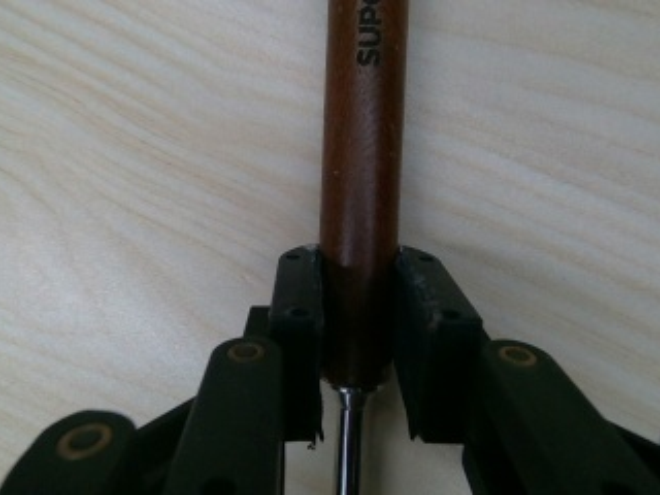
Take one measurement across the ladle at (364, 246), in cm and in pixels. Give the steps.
True size ≈ 1.5 cm
Edge pixels: (320, 245), (396, 248)
Apparent size = √((396 − 320)² + (248 − 245)²) = 76 px
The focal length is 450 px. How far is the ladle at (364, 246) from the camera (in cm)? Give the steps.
Depth = focal length × true size / apparent size = 450 × 1.5 / 76 = 8.9 cm
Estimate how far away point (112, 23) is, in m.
0.12
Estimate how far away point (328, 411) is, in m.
0.10
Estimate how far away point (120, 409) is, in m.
0.12
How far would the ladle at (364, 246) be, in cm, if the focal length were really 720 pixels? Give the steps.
Depth = focal length × true size / apparent size = 720 × 1.5 / 76 = 14.2 cm
